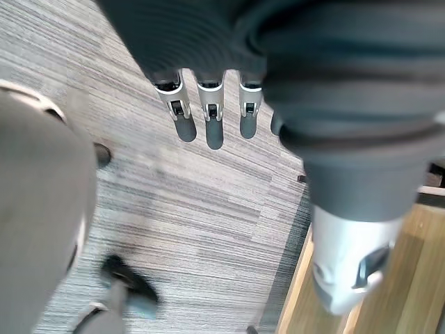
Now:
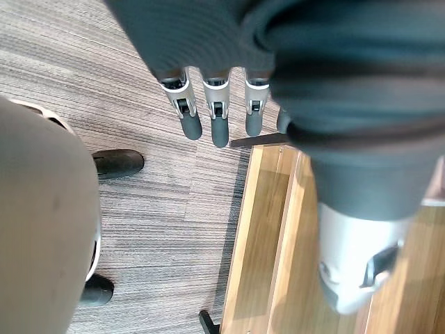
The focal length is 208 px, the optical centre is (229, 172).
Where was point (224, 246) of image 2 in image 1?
[278, 270]
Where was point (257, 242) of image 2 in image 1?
hidden
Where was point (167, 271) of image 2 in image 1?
[230, 284]
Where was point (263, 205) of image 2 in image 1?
hidden
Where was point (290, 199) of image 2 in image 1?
hidden
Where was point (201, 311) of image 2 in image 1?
[249, 326]
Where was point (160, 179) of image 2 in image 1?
[239, 201]
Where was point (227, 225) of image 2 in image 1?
[283, 250]
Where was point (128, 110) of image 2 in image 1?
[228, 141]
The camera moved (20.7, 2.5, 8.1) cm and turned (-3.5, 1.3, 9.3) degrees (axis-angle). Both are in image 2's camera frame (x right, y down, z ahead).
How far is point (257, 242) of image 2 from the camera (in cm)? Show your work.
Match in image 1: hidden, so can't triangulate
Depth ≈ 56.4 cm
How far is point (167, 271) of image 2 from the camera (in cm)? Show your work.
Match in image 1: (230, 284)
Lens distortion: small
Corrected for the turn = (230, 284) rotated by (3.5, -1.3, -9.3) degrees = (242, 267)
Parallax in x = 242 - 167 = 75 px
Pixels from centre = 242 - 229 = 13 px
Depth = (focal length * move right - pixels from centre * move ahead) / parallax = (208 * 20.7 - 13 * 8.1) / 75 = (4305.6 - 105.3) / 75 = 4200.3 / 75 = 56.0 cm
